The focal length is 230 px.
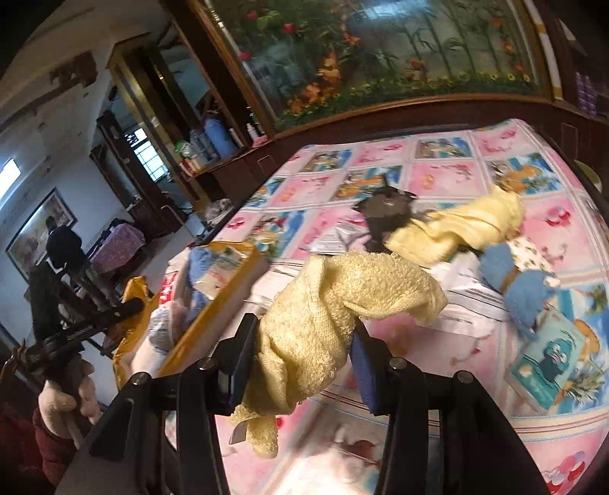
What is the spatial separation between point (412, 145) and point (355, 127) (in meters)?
0.843

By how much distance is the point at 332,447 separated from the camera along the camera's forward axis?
0.469 ft

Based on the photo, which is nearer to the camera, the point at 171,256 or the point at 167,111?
the point at 167,111

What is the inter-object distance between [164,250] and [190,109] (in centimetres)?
210.5

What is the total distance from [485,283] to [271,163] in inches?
63.50

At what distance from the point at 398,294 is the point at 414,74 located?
4.374 ft

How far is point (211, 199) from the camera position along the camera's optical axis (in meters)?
2.144

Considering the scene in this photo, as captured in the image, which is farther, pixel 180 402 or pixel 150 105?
pixel 150 105

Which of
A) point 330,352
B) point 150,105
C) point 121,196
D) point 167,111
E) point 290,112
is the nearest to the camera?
point 330,352

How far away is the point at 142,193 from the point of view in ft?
9.839

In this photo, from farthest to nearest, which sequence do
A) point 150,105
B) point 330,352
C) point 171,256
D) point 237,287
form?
point 171,256 > point 150,105 > point 237,287 > point 330,352

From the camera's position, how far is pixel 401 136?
0.531m

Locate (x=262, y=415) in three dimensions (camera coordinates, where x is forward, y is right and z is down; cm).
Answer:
(9.6, -1.9, 7.7)

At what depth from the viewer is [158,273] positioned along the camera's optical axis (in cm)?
258.7

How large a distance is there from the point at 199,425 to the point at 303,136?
153.0 cm

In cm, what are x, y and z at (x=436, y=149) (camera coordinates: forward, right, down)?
(40.9, 29.1, -23.6)

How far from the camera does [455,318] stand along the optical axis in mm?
176

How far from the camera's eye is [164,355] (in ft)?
0.987

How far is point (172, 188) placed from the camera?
3.766 m

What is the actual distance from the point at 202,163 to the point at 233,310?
186.8 centimetres

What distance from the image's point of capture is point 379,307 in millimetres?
109

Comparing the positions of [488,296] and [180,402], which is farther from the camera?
[488,296]

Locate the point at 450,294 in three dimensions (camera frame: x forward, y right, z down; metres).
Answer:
(0.175, 0.130, 0.031)
